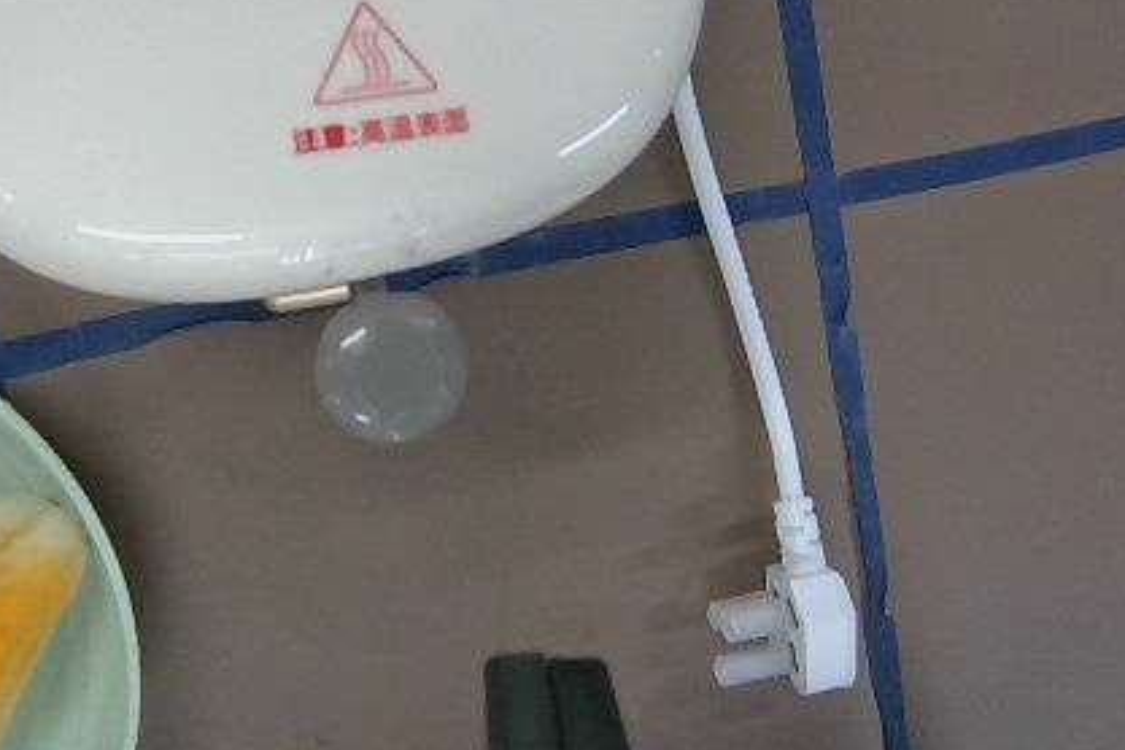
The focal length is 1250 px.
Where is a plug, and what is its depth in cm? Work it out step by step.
Location: (791, 627)
Opposite edges: (719, 633), (857, 626)
Size in the image = sqrt((857 - 719)^2 + (633 - 626)^2) = 138 px
True size: about 3.9 cm
Depth = focal length * true size / size in the image = 1250 * 3.9 / 138 = 35.3 cm
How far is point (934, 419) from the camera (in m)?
0.379
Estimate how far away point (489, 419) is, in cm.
35.1
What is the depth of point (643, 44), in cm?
18.6
